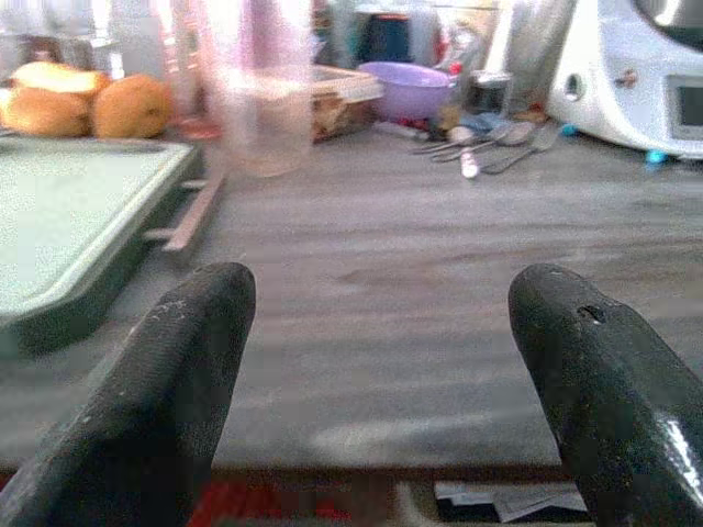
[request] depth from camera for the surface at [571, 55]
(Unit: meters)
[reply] About 0.591 meters.
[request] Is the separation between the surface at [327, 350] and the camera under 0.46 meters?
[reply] yes
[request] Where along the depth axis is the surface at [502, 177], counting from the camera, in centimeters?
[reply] About 45.5 centimeters.
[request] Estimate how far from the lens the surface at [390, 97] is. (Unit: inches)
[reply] Looks like 22.8 inches.
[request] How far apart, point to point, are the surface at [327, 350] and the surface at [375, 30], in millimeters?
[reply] Around 604 millimeters, point to point.
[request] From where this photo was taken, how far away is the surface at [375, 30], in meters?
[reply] Its depth is about 0.673 meters.
